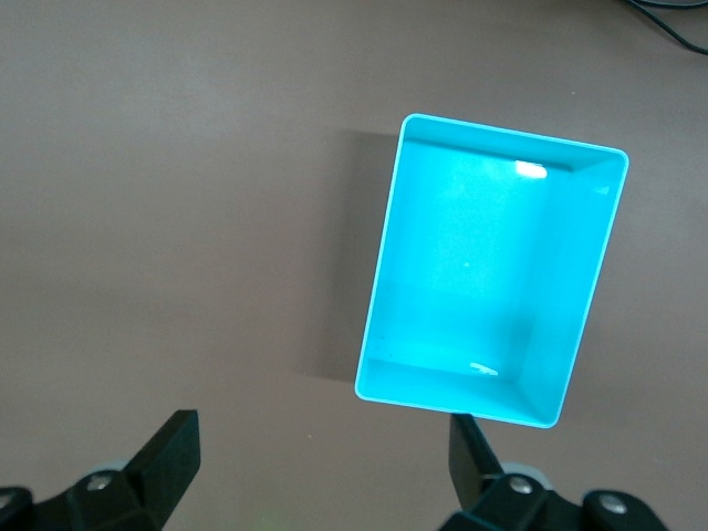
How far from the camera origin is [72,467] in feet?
2.06

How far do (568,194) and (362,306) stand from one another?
0.30 metres

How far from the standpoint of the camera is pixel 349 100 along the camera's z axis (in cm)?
53.2

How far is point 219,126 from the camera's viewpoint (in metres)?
0.54

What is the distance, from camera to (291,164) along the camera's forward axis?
21.52 inches

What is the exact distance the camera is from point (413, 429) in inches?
23.99

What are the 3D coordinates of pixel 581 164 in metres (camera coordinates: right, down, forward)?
(0.270, -0.124, 0.510)

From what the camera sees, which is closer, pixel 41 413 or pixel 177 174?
pixel 177 174

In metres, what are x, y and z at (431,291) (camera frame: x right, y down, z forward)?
(0.101, 0.033, 0.574)

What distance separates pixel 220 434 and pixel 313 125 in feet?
1.48

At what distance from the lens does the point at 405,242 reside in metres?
0.56

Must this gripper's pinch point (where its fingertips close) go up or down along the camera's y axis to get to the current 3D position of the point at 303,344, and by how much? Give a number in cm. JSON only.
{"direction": "down", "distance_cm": 4.7}

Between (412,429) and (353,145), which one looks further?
(412,429)

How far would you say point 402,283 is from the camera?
1.877 ft

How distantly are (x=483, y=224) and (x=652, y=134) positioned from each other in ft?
0.77

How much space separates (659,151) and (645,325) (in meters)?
0.23

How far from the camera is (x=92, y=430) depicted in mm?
617

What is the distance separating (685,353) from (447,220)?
14.95 inches

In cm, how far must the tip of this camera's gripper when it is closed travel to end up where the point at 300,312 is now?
42.3

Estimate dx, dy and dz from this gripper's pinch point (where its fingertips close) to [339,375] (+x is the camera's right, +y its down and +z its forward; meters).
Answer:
(-0.014, 0.091, 0.433)

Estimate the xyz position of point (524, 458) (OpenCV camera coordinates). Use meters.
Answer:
(0.243, 0.277, 0.615)

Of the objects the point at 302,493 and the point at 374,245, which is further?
the point at 302,493

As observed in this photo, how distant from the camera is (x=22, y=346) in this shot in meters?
0.59

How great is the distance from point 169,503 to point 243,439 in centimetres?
53.2

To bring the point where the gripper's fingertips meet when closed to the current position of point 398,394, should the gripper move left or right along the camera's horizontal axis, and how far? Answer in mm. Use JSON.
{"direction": "right", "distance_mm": 61}
